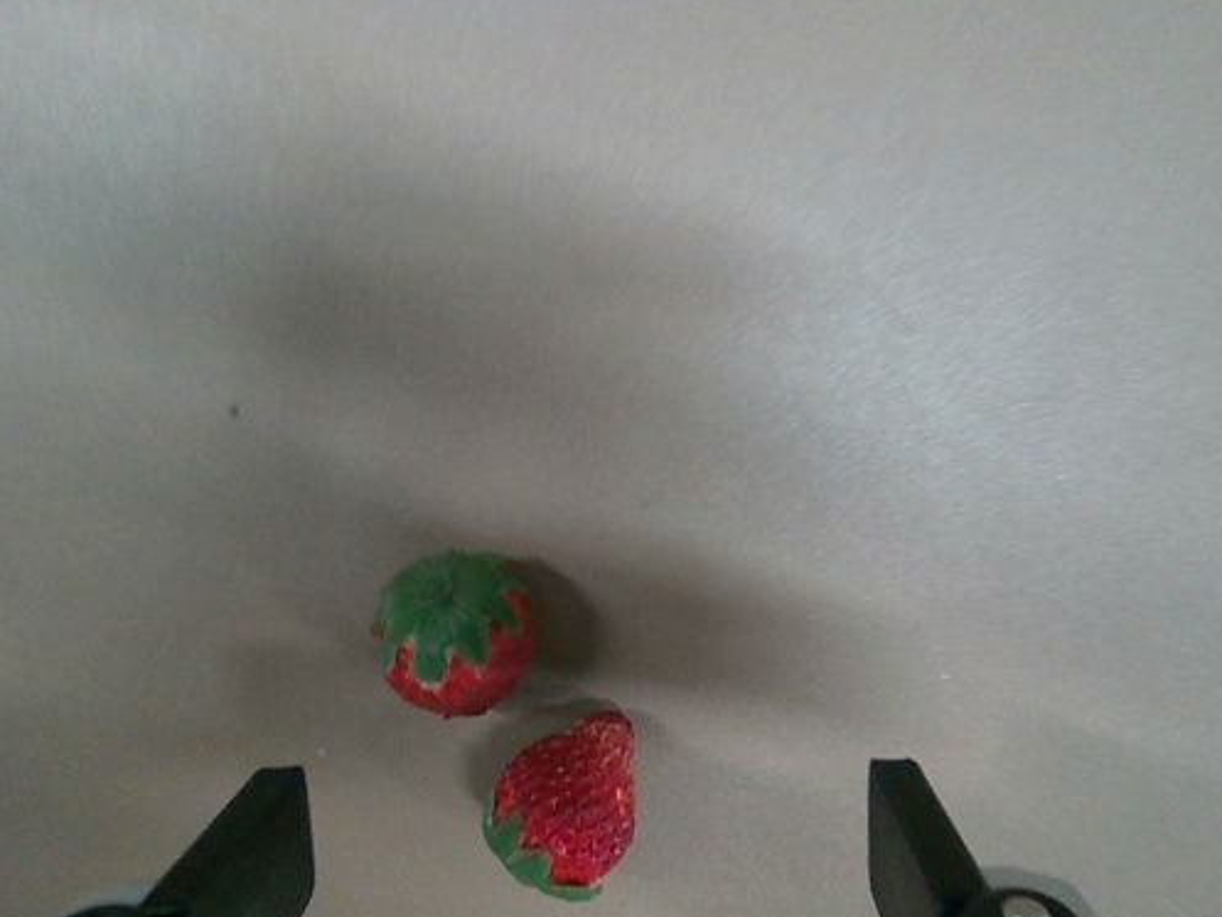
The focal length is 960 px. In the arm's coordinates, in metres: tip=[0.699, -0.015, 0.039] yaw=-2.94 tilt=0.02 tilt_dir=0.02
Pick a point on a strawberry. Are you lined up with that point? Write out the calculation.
Strawberry: pixel (559, 812)
Spot straight below the gripper: (606, 710)
Gap right in the image ≈ -0.009 m
Gap up in the image ≈ -0.013 m
Image right, in the arm's axes = (cos(yaw), sin(yaw)) = (cos(-2.94), sin(-2.94)) = (-0.980, -0.200)
Image up, in the arm's axes = (-sin(yaw), cos(yaw)) = (0.200, -0.980)
Move = gap right × image right + gap up × image up = -0.009 × (-0.980, -0.200) + (-0.013) × (0.200, -0.980) = (0.006, 0.015) m
Target = tip + move = (0.699, -0.015) + (0.006, 0.015) = (0.705, 0.000) m
Length of the move = √(0.006² + 0.015²) = 0.016 m
Lined up (within 0.02 m)? 0.016 < 0.02, so yes
